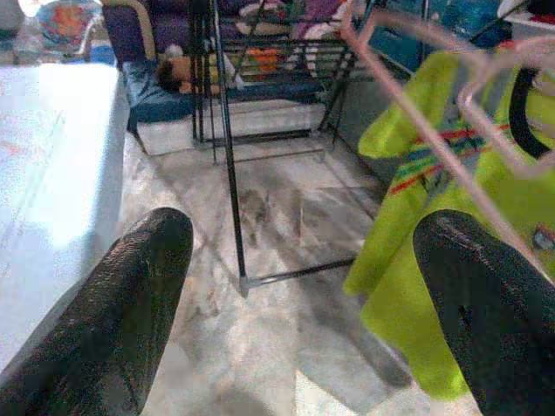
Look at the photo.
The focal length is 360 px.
The point at 270,373 to the point at 462,353, how far, in cm? Digits only.
81.0
If you stretched a string from the point at 215,259 straight to the point at 326,247, how long would it be, in cm? Digits only.
34.3
Which one is closer to the lens, the point at 108,190 or the point at 462,353, in this image?
point at 462,353
Estimate the true distance between the point at 196,218 and the point at 220,38. (in cm) Digits only.
57.0
